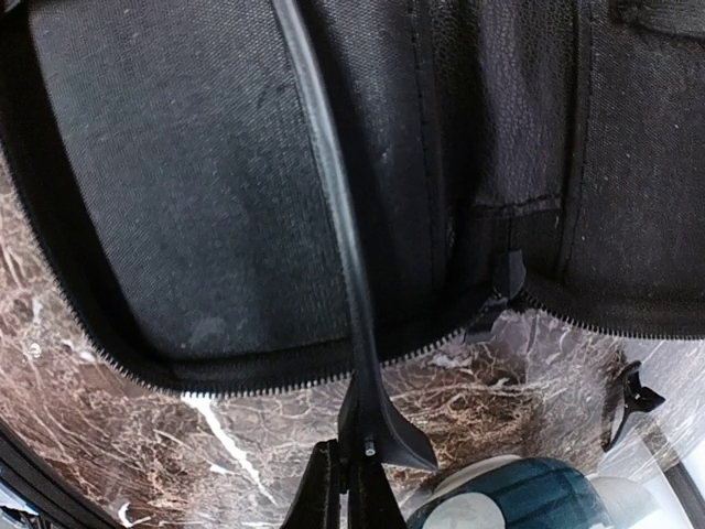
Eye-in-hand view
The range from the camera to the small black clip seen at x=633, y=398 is 150 millimeters.
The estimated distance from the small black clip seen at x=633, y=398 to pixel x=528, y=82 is 180 millimeters.
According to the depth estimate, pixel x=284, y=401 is 120 millimeters from the camera.
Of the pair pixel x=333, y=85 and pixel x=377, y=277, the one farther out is pixel x=377, y=277.
